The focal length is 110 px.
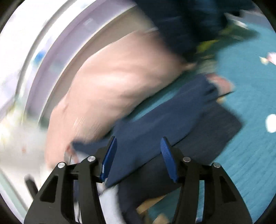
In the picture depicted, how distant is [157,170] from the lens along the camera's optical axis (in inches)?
5.99

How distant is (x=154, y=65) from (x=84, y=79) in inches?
9.02

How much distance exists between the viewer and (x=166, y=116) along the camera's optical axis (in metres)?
0.21

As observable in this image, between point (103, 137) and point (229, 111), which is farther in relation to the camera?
point (103, 137)

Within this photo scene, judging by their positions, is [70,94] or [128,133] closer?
[128,133]

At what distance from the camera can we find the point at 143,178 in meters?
0.15

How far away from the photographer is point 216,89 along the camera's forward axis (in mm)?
179

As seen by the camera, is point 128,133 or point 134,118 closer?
point 128,133

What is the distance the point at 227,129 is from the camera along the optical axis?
0.430 ft

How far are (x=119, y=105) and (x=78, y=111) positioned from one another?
0.493ft

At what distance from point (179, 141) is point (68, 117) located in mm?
401

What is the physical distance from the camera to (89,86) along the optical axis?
299mm

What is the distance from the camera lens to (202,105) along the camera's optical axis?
18.0 centimetres

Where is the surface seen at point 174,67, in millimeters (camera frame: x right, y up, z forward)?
(100, 124, 264)

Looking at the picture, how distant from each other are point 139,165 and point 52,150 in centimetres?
55.5

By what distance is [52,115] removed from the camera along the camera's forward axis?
1.850 ft

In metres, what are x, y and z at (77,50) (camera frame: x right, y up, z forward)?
(-0.495, 0.501, 0.654)
